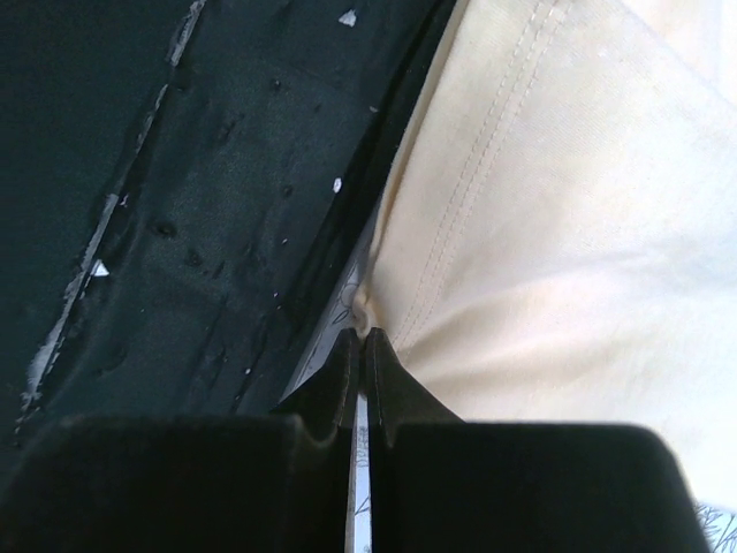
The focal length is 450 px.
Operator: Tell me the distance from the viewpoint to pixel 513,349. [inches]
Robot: roughly 6 inches
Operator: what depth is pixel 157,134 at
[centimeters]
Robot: roughly 14 centimeters
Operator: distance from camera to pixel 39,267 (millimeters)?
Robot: roughly 140 millimeters
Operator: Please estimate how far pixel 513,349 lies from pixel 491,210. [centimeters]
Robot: roughly 5 centimeters
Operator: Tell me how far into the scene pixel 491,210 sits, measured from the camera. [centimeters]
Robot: roughly 15 centimeters
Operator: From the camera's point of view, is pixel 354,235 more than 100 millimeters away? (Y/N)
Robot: Y
